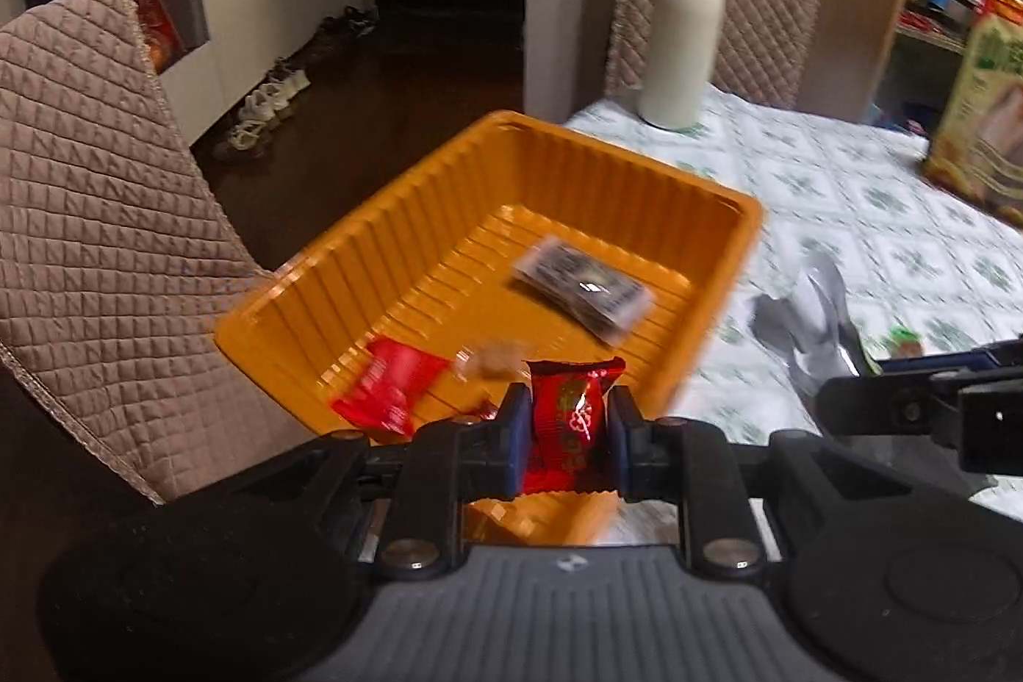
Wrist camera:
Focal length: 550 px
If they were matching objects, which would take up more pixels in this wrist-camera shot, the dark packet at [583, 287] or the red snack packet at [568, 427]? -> The red snack packet.
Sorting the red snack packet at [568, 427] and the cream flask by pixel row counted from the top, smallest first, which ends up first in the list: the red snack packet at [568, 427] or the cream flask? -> The cream flask.
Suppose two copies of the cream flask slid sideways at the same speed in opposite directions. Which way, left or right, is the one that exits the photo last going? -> Left.
